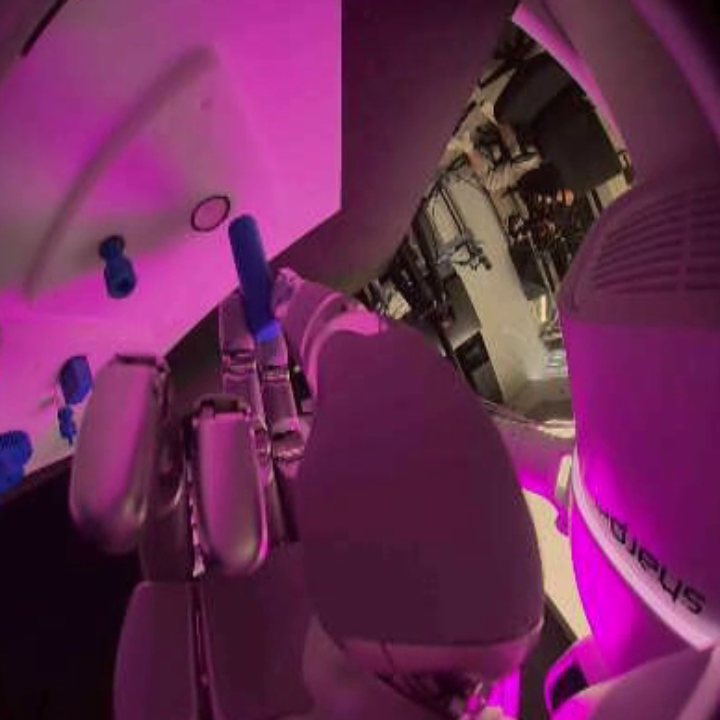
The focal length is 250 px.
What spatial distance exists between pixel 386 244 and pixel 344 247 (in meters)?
0.145

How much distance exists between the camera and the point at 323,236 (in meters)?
0.243

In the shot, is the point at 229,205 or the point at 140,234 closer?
the point at 140,234

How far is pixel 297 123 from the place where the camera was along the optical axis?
0.101 meters

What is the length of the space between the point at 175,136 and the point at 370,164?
5.85 inches

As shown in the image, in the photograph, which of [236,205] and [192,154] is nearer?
[192,154]

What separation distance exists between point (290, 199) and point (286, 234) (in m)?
0.040

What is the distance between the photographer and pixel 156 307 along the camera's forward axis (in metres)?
0.133

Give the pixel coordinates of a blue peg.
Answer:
(251,275)

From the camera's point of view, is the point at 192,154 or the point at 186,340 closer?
the point at 192,154

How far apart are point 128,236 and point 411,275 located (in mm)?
570

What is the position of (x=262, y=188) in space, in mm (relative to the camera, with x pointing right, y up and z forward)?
(-52, 79, 124)

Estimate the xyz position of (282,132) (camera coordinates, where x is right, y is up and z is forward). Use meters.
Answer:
(-0.034, 0.089, 0.100)

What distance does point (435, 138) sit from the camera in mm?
193

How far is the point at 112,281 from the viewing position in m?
0.066

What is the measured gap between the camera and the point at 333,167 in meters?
0.153

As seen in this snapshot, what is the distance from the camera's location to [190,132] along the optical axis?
0.065m

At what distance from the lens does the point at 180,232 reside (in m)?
0.101
